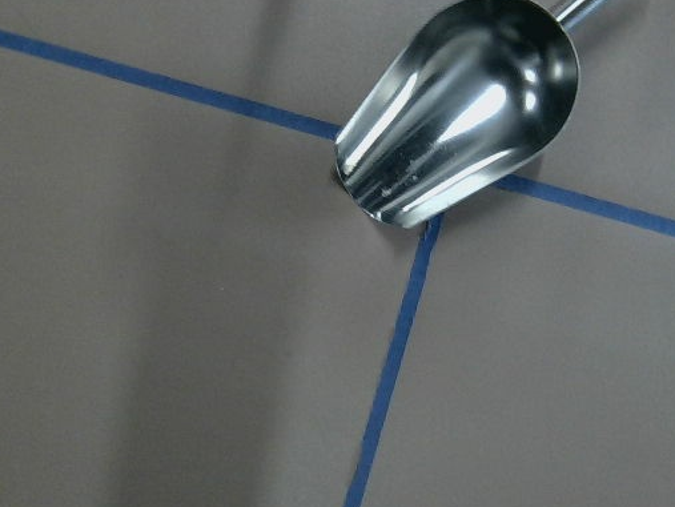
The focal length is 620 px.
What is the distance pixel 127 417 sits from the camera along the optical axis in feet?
1.26

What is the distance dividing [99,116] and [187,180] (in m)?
0.07

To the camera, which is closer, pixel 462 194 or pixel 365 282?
pixel 462 194

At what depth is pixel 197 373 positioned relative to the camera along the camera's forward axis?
38.1 cm

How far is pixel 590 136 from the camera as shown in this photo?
14.59 inches

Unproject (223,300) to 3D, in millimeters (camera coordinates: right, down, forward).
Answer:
(-69, 28, 380)

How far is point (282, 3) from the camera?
0.38 metres

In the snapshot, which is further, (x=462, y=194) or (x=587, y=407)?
(x=587, y=407)

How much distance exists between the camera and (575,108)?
0.37m

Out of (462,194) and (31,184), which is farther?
(31,184)

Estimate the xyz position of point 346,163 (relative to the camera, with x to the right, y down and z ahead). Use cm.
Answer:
(0.6, -5.4, 36.7)

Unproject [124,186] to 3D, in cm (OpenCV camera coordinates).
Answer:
(-12.9, -4.1, 38.1)

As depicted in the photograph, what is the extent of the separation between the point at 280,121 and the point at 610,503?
310mm

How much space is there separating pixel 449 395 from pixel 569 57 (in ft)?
0.69

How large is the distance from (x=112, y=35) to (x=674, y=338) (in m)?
0.39

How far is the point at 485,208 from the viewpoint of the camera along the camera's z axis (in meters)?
0.37

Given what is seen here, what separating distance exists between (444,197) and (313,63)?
0.12m

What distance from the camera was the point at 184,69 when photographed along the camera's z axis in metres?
0.38

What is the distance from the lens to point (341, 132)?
36.3 centimetres

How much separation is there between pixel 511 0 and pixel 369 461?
280mm

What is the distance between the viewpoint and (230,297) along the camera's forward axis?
14.95 inches
